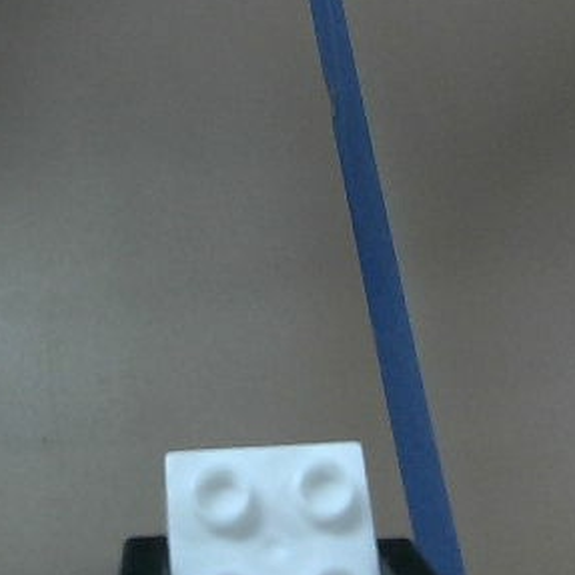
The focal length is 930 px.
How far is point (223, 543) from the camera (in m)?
0.142
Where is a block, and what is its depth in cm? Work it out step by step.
Pixel: (273, 551)
Edges: (172, 563), (376, 551)
Size in the image = √((376 − 172)² + (563 − 551)²) = 204 px
Actual size ≈ 3.1 cm
Depth = focal length × actual size / size in the image = 930 × 3.1 / 204 = 14.1 cm
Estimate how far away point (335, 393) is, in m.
0.238
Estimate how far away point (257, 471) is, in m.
0.147
